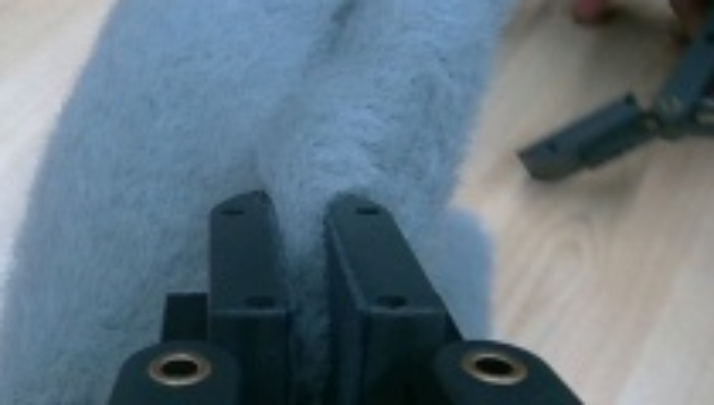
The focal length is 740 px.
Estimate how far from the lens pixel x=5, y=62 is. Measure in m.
0.256 meters
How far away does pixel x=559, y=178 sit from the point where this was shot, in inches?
11.0 inches
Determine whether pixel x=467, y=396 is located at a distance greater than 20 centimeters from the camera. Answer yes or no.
No
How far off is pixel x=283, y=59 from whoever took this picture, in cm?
16.0 centimeters
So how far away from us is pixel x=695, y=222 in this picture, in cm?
29.7 centimeters
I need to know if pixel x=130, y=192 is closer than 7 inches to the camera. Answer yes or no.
Yes
